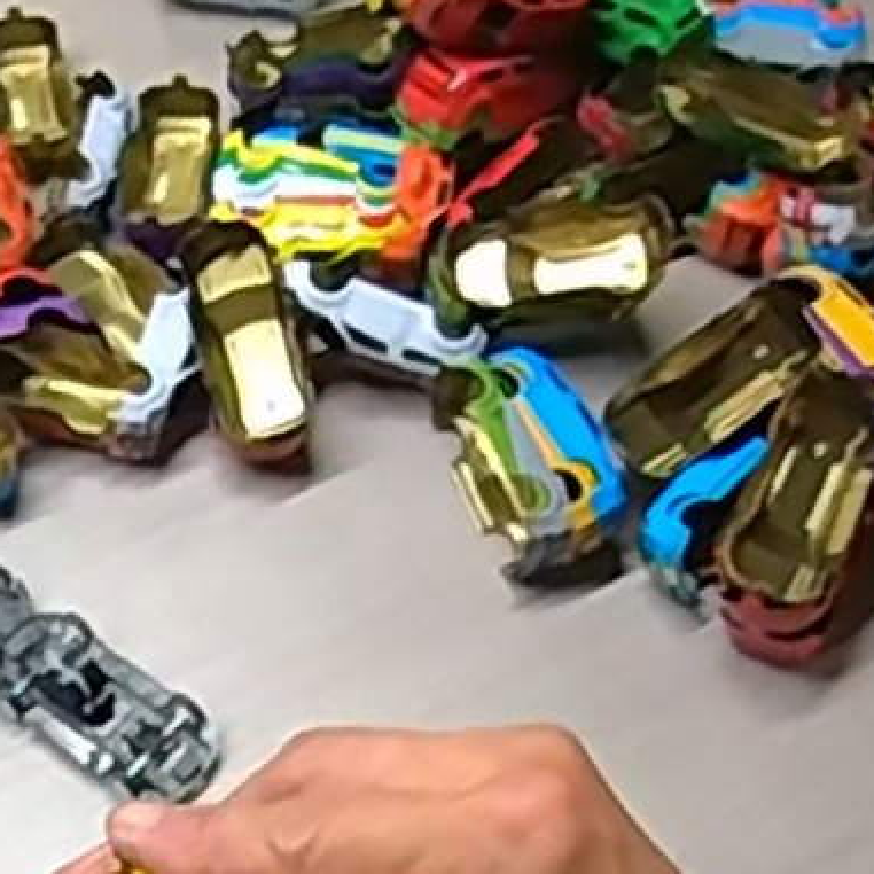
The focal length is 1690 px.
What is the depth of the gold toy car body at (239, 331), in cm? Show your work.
Edge pixels: (220, 222), (279, 473)
Physical span ≈ 7.6 cm
Apparent span = √((279 − 220)² + (473 − 222)²) = 258 px
Depth = focal length × physical span / apparent span = 1690 × 7.6 / 258 = 49.8 cm
